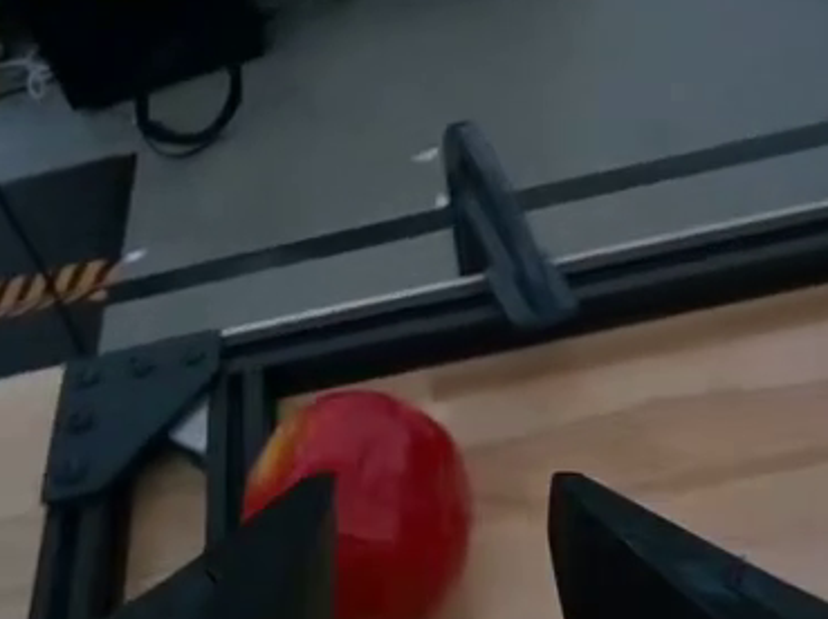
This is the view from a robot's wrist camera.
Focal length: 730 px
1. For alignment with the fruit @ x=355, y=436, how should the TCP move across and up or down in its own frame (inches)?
left by 0.8 inches and down by 0.9 inches
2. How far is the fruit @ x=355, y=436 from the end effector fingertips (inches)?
3.2 inches
